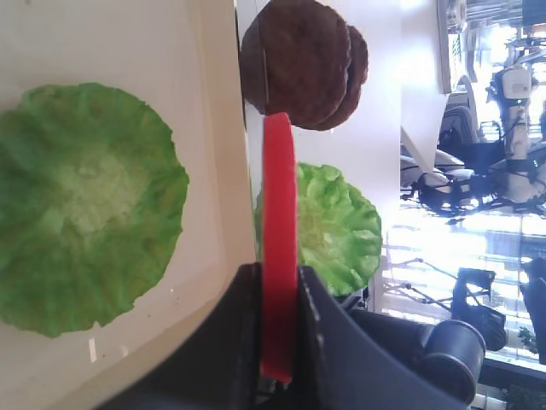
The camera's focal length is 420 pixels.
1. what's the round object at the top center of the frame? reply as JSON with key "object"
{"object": "brown burger patties"}
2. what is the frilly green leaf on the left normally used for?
salads or burger filling
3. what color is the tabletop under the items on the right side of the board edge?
white
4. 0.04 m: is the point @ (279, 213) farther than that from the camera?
yes
